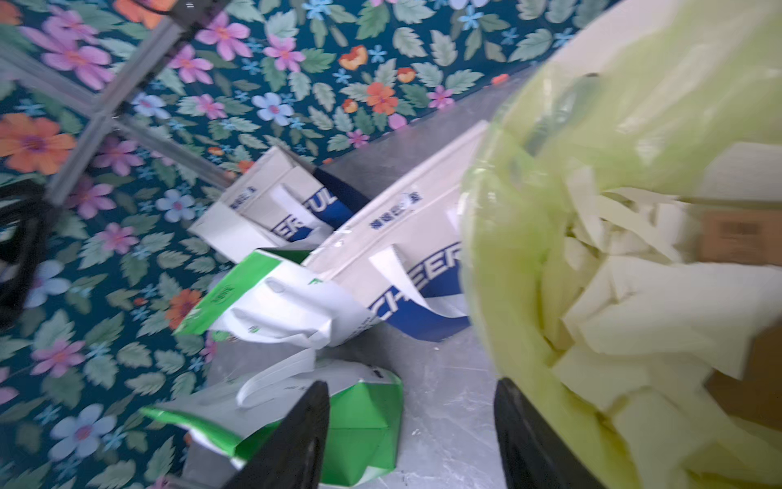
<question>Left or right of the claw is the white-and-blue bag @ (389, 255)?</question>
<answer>left</answer>
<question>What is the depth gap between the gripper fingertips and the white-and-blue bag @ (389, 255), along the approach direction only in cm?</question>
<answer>16.6</answer>
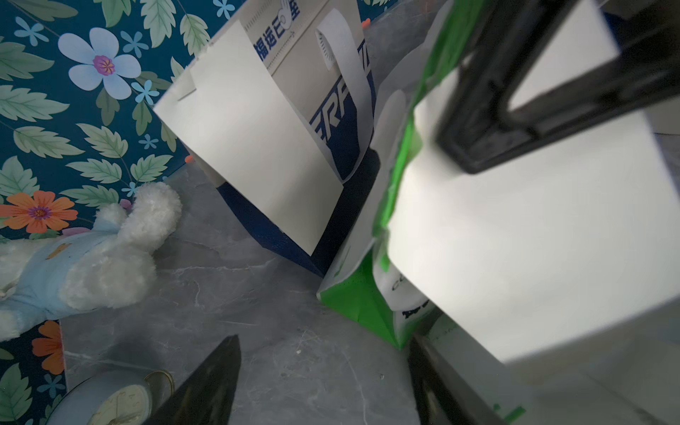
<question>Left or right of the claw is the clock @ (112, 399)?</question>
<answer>left</answer>
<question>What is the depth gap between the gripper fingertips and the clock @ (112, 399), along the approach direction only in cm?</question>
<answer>8.5</answer>
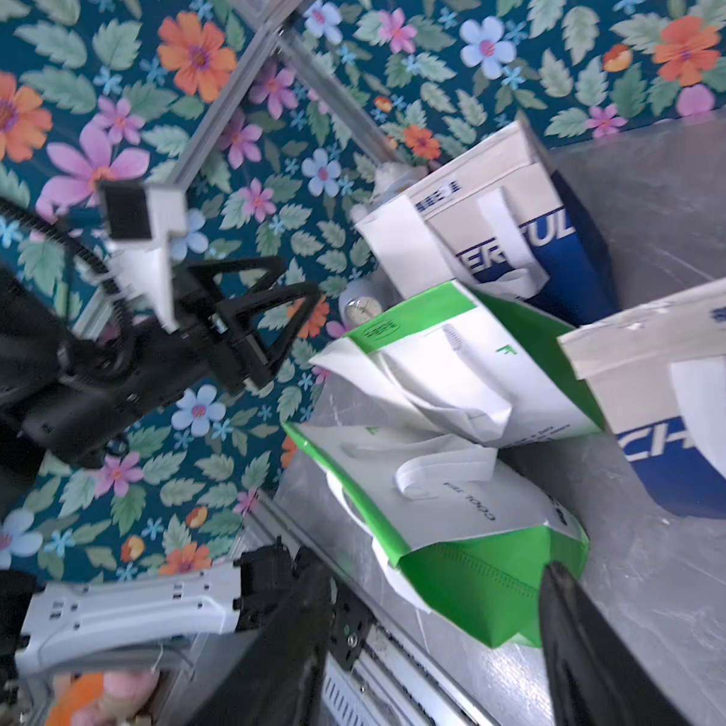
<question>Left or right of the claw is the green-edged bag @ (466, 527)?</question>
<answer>right</answer>
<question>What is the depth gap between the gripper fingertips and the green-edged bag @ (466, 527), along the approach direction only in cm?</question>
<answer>14.2</answer>
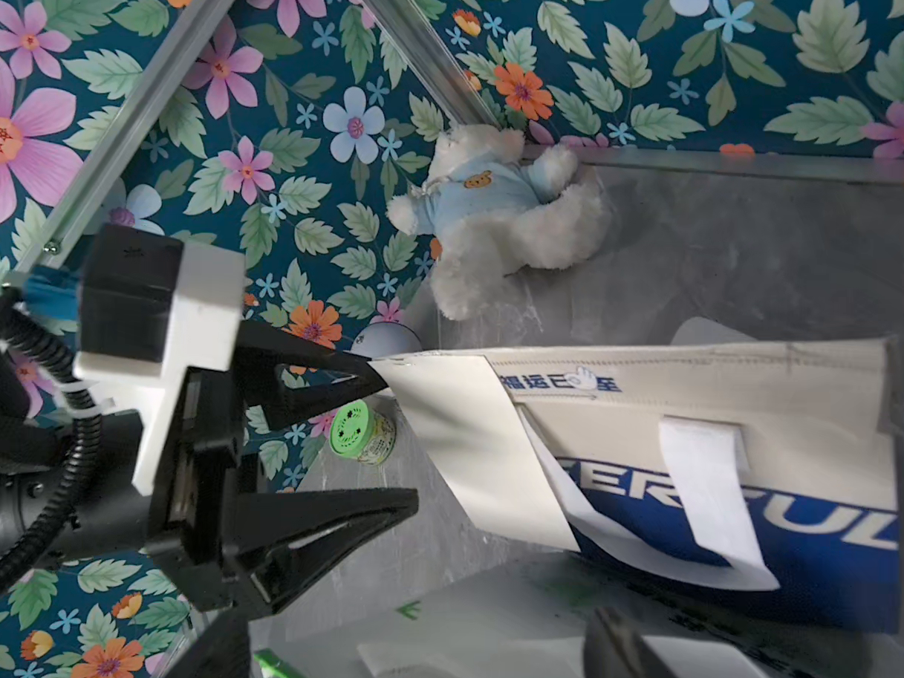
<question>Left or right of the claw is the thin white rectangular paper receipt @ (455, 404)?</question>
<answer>right</answer>
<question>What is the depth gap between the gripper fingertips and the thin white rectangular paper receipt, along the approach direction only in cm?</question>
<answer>13.5</answer>
